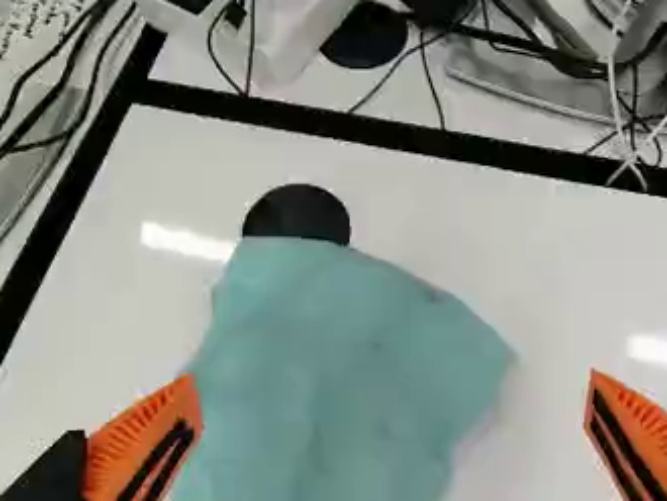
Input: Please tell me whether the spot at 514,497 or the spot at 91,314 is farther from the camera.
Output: the spot at 91,314
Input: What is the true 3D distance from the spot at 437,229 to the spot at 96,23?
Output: about 44.1 cm
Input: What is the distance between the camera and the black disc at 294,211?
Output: about 40.7 cm
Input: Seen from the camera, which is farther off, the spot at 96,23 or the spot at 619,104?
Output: the spot at 96,23
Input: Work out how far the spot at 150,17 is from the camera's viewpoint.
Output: about 47.6 cm
